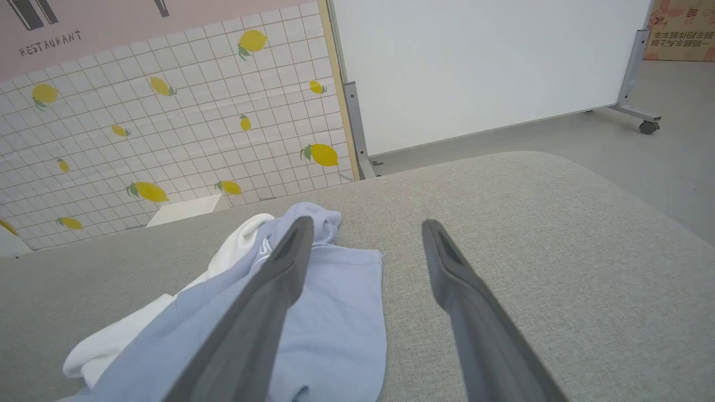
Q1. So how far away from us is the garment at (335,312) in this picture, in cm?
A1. 23.2 cm

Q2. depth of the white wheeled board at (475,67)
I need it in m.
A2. 0.906 m

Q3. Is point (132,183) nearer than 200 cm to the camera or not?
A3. yep

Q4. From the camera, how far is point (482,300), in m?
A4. 0.072 m

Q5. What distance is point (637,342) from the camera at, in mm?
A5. 186 mm

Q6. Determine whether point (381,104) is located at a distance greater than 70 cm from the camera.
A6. yep

